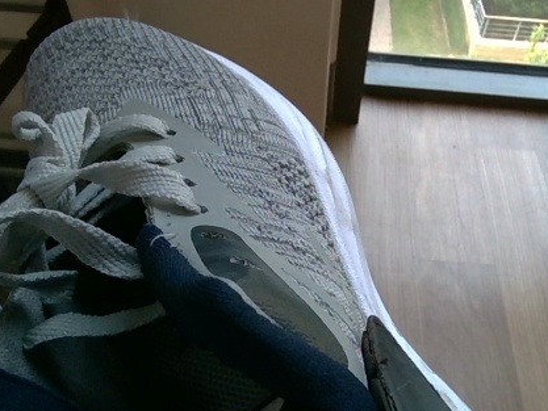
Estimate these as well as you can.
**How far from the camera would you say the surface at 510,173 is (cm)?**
approximately 85.4 cm

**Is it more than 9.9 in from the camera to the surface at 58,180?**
no

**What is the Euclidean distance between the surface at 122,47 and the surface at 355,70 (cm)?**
approximately 72.1 cm

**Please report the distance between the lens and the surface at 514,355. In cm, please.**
approximately 63.7 cm

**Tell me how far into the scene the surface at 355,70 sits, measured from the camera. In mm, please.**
approximately 861 mm

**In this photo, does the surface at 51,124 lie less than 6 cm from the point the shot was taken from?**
no

